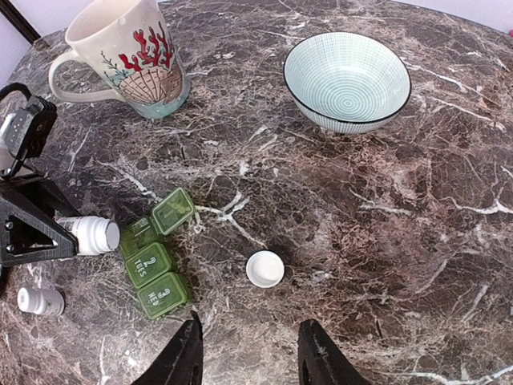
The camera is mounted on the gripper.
Of the white round cap near 264,268 and the bottle near 38,301, how many sit further right in the photo than the bottle near 38,301: one or none? Answer: one
If a cursor that belongs on the white round cap near 264,268 sat on the bottle near 38,301 instead, which way would it be off, left or right? Answer: left
